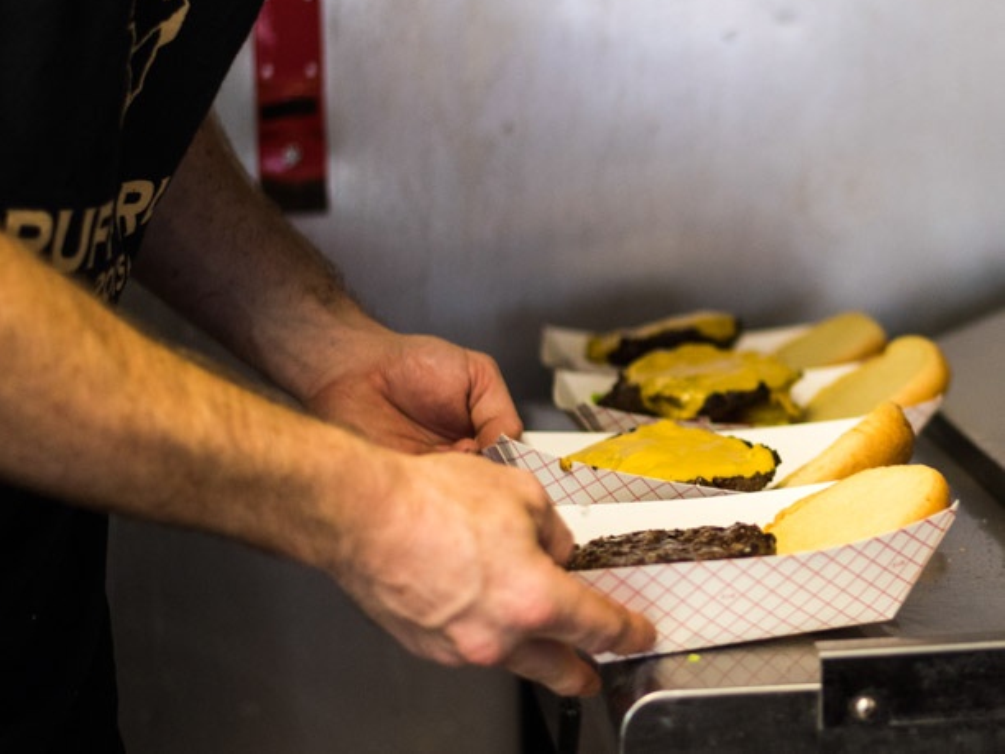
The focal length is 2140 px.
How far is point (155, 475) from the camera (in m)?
0.794
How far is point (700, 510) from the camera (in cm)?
100.3
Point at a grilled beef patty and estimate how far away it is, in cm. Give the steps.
Position in the image: (674, 546)
Opposite edges: (570, 559), (774, 539)
Apparent size = sqrt((774 - 570)^2 + (559 - 539)^2) = 205 px
True size: about 9.0 cm
Distance = focal length * true size / apparent size = 2140 * 9.0 / 205 = 94.0 cm
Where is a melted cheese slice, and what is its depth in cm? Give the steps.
Position in the image: (677, 454)
Opposite edges: (560, 459), (777, 459)
Apparent size = 777 - 560 = 217 px
True size: about 10.9 cm
Distance = focal length * true size / apparent size = 2140 * 10.9 / 217 = 107.5 cm
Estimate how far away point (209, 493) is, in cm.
80.4
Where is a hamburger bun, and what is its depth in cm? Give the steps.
Position in the image: (859, 508)
Opposite edges: (767, 533), (945, 482)
Apparent size = sqrt((945 - 767)^2 + (533 - 482)^2) = 185 px
True size: about 8.4 cm
Distance = focal length * true size / apparent size = 2140 * 8.4 / 185 = 97.2 cm
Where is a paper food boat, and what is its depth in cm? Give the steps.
Position in the image: (613, 419)
Opposite edges: (554, 399), (941, 396)
Apparent size = sqrt((941 - 554)^2 + (399 - 396)^2) = 387 px
True size: about 23.2 cm
Distance = focal length * true size / apparent size = 2140 * 23.2 / 387 = 128.3 cm
